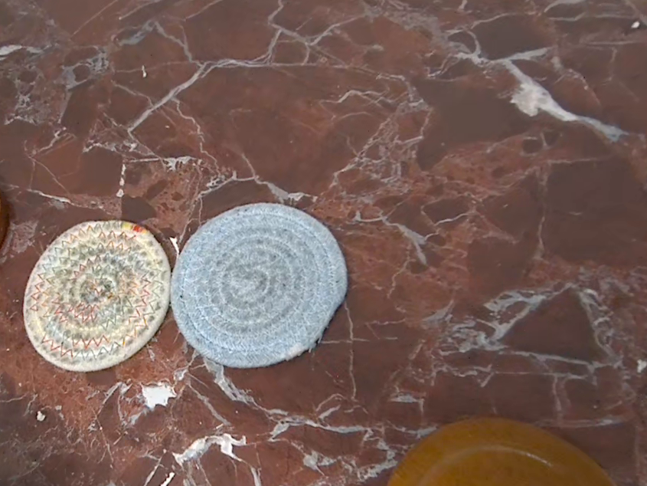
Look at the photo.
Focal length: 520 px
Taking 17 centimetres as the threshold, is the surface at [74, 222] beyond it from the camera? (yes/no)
Yes
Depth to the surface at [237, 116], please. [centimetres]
39.3 centimetres
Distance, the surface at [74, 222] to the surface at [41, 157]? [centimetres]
7.3 centimetres
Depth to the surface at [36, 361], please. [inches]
11.9 inches
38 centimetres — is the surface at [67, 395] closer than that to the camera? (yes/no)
Yes
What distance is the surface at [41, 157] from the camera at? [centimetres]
38.4 centimetres
